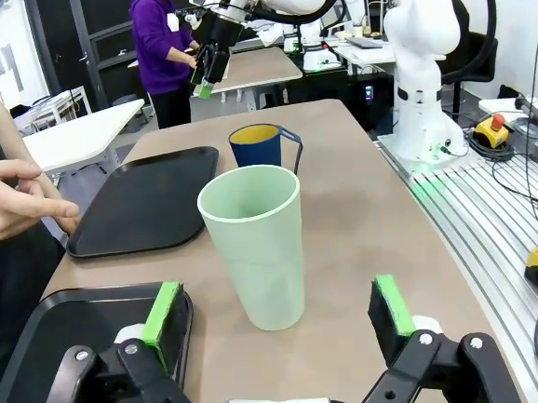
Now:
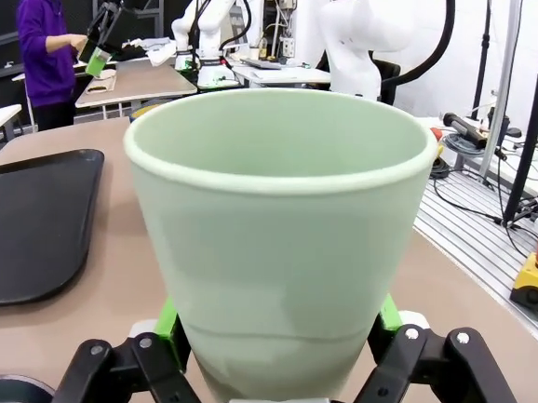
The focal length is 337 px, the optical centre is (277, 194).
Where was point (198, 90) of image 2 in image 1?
[304, 75]
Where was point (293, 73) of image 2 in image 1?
[392, 53]
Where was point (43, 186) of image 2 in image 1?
[173, 175]
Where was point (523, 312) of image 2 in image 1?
[533, 289]
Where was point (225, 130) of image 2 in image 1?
[253, 173]
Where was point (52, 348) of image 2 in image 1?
[181, 271]
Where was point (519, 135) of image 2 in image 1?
out of view
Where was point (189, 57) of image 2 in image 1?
[295, 39]
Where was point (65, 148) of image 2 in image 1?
[188, 144]
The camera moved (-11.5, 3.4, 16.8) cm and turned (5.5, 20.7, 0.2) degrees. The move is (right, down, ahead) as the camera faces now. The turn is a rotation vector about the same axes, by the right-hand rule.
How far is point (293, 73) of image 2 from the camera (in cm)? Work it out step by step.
In image 1: (392, 53)
Lens distortion: too large to triangulate
Depth by eye ≈ 191.4 cm
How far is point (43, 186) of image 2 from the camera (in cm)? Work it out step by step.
In image 1: (173, 175)
Lens distortion: too large to triangulate
Depth by eye ≈ 39.3 cm
